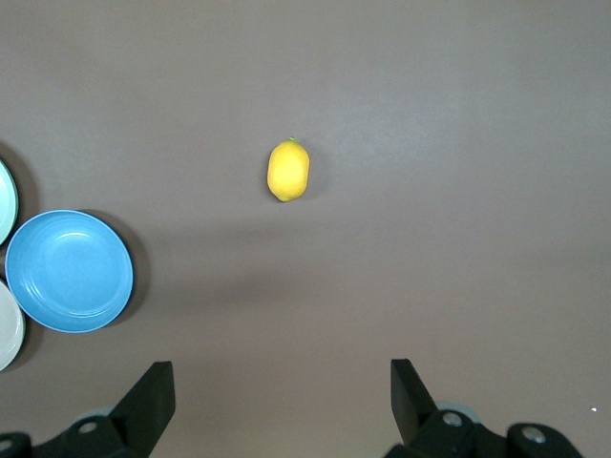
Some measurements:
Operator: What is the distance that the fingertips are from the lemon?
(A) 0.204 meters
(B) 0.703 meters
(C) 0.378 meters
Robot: C
